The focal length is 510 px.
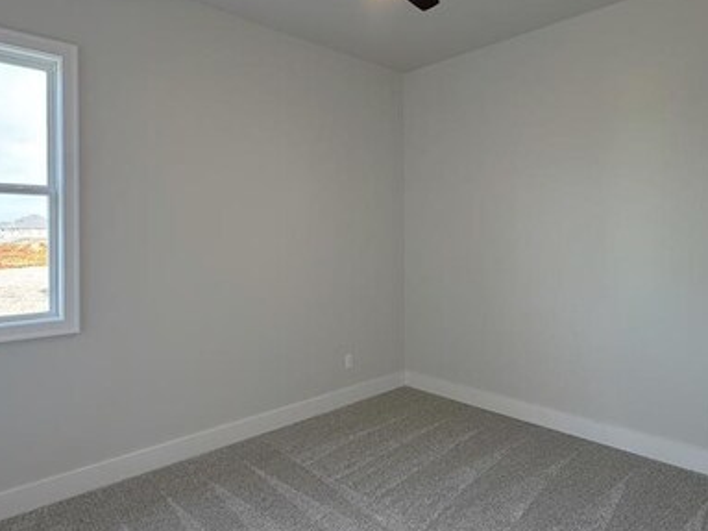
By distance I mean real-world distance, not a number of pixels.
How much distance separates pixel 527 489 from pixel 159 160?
2.84m

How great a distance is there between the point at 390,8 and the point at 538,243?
6.45ft

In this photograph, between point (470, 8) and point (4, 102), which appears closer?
point (4, 102)

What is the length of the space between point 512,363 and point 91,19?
12.0ft

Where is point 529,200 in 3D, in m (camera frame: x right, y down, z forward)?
(1.31, -0.50, 3.82)

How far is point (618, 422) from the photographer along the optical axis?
3.45 metres

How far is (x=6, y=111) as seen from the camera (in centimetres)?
249

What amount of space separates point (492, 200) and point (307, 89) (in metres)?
1.70

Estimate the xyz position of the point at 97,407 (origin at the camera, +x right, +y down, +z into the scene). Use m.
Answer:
(-1.45, 0.79, 2.83)

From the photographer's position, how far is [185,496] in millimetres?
2751

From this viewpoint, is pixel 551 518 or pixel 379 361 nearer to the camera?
pixel 551 518

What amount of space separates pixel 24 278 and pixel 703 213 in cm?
383

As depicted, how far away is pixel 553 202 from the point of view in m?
3.68

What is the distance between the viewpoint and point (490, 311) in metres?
4.12

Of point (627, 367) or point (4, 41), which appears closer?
point (4, 41)

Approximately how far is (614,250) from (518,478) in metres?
1.58

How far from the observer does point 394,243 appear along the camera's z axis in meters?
4.65

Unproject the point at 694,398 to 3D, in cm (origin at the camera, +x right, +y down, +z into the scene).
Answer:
(201, 78, 314)

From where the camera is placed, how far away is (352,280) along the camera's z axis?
4278 millimetres

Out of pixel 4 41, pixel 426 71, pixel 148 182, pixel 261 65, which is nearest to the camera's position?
pixel 4 41

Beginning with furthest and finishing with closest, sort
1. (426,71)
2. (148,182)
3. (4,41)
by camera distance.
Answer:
(426,71) > (148,182) > (4,41)

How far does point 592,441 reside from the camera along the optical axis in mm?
3532

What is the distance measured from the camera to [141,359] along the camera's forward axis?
3007mm
